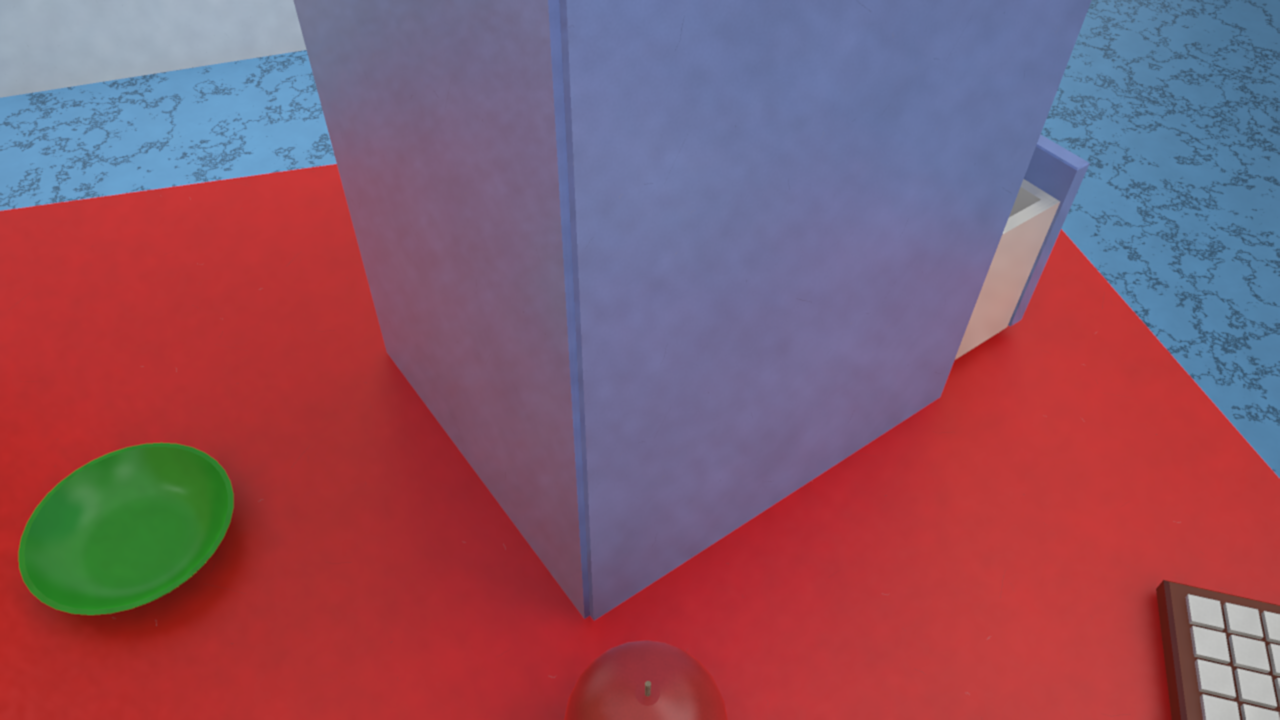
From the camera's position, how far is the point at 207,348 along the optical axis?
2.116ft

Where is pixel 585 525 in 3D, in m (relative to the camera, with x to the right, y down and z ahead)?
(-0.026, 0.078, 0.450)

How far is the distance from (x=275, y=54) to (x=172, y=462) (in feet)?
7.891

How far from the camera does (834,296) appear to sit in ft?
1.478

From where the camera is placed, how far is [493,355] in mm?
442

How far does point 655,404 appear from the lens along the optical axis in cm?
41.3

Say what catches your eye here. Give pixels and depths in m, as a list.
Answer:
- bowl (126, 528): 0.544 m

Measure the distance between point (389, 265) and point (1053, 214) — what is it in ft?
1.309

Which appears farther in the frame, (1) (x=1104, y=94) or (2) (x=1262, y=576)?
(1) (x=1104, y=94)

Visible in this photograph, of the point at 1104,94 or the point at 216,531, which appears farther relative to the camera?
the point at 1104,94

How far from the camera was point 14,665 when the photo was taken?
49.2 cm

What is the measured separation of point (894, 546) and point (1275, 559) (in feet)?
0.715

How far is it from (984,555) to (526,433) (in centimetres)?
27.8

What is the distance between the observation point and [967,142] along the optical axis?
436mm

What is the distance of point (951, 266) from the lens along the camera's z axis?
0.509 meters

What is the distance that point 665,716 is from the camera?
0.410m

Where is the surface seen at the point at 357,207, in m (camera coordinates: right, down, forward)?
(-0.159, -0.086, 0.536)

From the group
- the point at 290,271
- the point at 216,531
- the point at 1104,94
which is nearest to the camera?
the point at 216,531
